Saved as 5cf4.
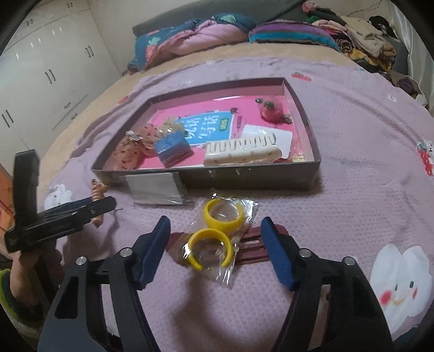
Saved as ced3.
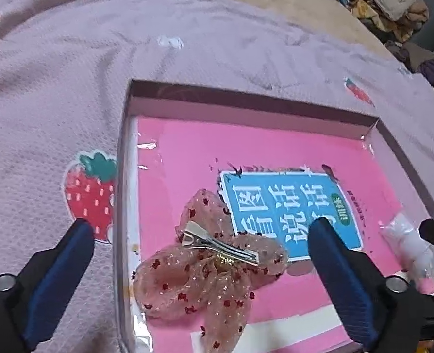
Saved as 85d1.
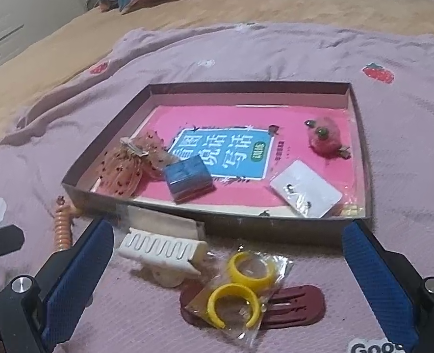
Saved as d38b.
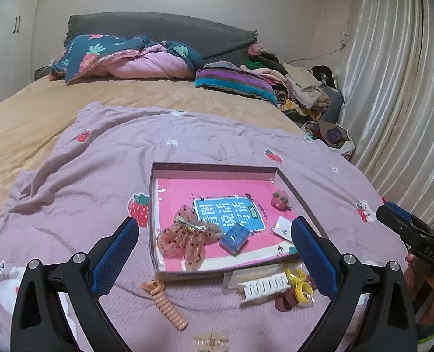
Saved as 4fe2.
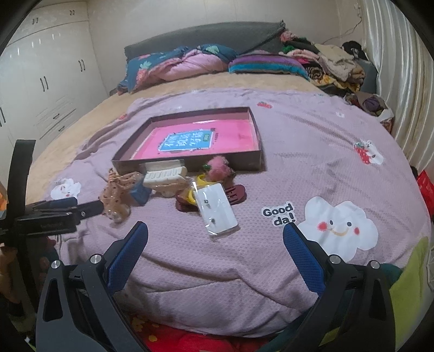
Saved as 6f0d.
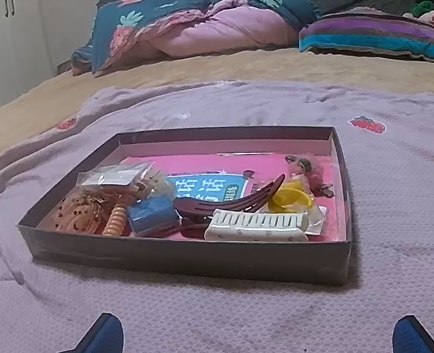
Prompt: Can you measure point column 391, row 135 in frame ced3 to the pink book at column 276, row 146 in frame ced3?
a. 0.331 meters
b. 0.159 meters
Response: b

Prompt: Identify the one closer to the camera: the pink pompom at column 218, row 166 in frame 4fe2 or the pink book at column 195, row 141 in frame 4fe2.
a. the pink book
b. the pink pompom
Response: b

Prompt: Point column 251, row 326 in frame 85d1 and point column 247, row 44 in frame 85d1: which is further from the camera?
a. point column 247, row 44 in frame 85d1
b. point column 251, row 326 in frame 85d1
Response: a

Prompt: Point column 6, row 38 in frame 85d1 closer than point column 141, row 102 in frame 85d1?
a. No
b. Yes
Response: a

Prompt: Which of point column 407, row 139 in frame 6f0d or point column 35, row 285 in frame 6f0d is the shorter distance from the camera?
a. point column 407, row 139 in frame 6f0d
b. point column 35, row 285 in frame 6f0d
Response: b

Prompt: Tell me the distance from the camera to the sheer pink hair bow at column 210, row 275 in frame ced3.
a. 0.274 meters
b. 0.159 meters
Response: b

